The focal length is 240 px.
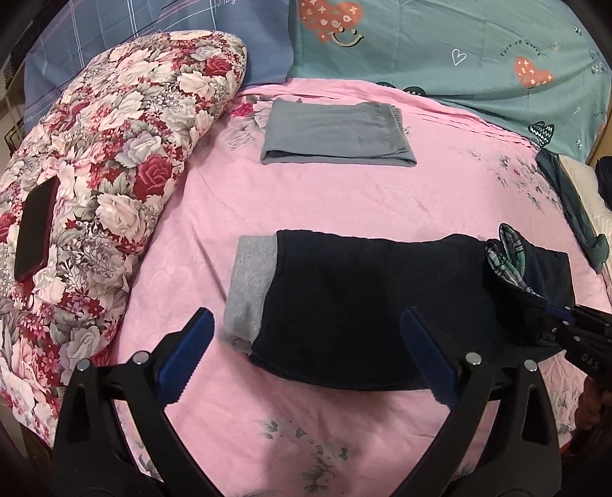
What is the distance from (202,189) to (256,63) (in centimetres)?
38.8

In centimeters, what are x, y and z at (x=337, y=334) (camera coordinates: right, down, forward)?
(2.5, 7.2, 17.7)

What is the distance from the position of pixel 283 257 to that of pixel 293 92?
0.435 meters

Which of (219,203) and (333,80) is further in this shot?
(333,80)

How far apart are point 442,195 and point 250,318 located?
12.52 inches

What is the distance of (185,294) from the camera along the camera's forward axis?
23.0 cm

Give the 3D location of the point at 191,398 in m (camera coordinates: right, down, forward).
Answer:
(-0.106, 0.144, 0.165)

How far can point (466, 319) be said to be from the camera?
197 mm

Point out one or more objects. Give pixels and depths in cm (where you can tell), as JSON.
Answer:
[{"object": "pink bedsheet", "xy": [344, 199], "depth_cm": 30.5}, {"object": "folded grey garment", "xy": [336, 134], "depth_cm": 34.9}, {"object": "floral pillow", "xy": [96, 171]}, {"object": "dark green garment", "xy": [573, 214]}, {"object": "dark phone", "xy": [34, 233]}]

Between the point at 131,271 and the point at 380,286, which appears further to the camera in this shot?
the point at 131,271

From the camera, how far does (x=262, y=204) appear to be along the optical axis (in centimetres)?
30.0

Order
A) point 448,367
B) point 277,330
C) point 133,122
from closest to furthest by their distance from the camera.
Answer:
point 448,367 < point 277,330 < point 133,122

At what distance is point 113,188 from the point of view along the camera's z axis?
200mm

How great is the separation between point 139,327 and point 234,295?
13.8 cm

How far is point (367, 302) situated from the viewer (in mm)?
196

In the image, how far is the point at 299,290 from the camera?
19.0 centimetres

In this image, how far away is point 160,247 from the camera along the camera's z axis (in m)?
0.268

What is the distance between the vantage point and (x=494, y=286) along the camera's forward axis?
20.6cm
